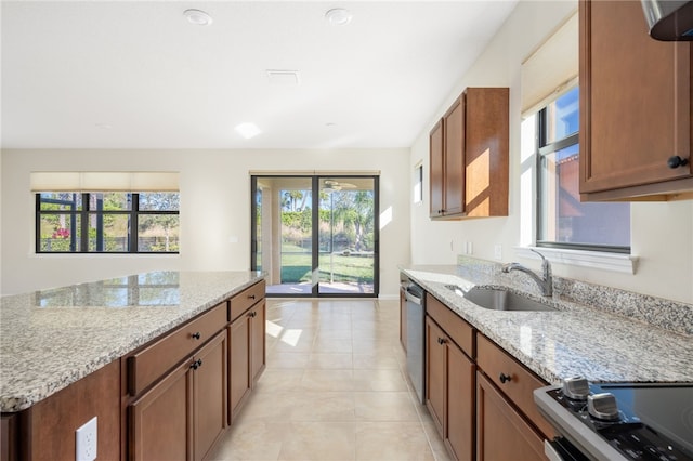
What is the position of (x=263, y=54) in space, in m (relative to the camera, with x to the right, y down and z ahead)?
(-0.71, -1.52, 2.77)

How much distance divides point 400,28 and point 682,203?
81.3 inches

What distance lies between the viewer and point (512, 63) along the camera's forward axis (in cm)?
230

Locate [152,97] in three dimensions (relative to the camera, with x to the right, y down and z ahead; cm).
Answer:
(-223, -152, 370)

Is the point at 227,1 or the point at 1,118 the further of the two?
the point at 1,118

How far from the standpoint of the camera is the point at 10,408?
0.66 m

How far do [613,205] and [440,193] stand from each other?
1.48 metres

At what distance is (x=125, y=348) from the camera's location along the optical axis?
0.97 m

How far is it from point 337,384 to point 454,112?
239 cm

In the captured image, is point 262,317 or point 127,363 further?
point 262,317

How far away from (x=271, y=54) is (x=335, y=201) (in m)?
3.38

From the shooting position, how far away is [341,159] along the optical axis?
5.90 metres

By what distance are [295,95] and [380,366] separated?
117 inches

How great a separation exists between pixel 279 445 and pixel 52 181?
22.2ft

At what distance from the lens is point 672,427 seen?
60 cm

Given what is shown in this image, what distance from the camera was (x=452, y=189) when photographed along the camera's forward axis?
8.63ft

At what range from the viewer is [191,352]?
56.3 inches

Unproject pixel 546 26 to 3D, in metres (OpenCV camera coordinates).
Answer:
(1.19, -1.21, 1.91)

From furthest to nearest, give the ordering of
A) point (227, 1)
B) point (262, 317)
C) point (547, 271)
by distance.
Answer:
point (262, 317) → point (227, 1) → point (547, 271)

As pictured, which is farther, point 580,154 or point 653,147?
point 580,154

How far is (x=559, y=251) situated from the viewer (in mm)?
1756

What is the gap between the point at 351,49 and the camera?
2.67 metres

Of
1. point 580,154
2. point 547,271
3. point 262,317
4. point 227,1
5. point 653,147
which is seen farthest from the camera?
point 262,317
